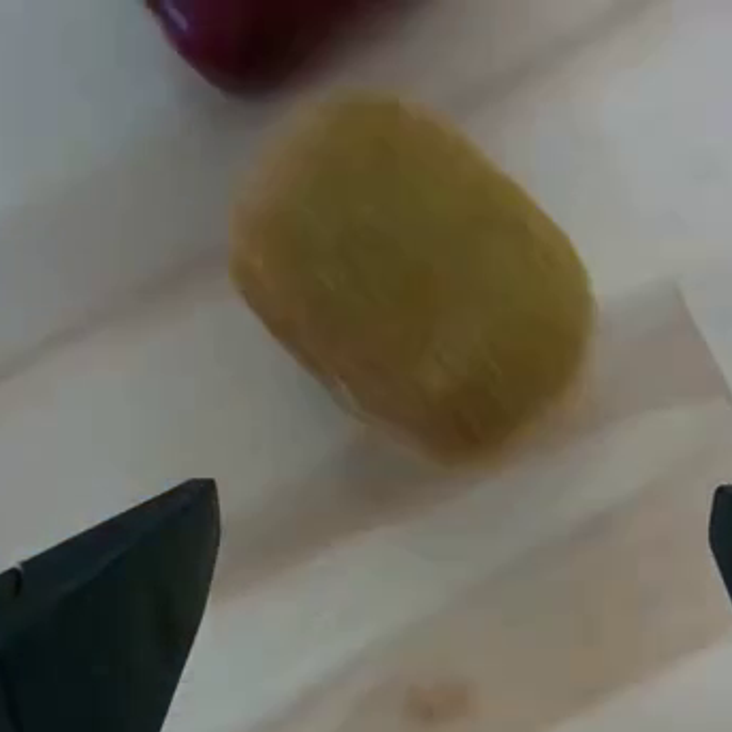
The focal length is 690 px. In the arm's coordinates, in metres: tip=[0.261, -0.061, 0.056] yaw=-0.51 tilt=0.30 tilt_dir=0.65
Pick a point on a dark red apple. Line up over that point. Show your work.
Dark red apple: at (244, 41)
Where the gripper would land: (421, 454)
Offset right in the picture ≈ -0.036 m
Offset up in the picture ≈ 0.078 m
Picture right, in the arm's axes = (cos(yaw), sin(yaw)) = (cos(-0.51), sin(-0.51)) = (0.873, -0.488)
Picture up, in the arm's axes = (-sin(yaw), cos(yaw)) = (0.488, 0.873)
Move = offset right × picture right + offset up × picture up = -0.036 × (0.873, -0.488) + 0.078 × (0.488, 0.873) = (0.007, 0.086) m
New position = tip + move = (0.261, -0.061) + (0.007, 0.086) = (0.268, 0.025) m
Distance to move = √(0.007² + 0.086²) = 0.086 m
Lined up to begin with (within 0.02 m)? 0.086 ≥ 0.02, so no
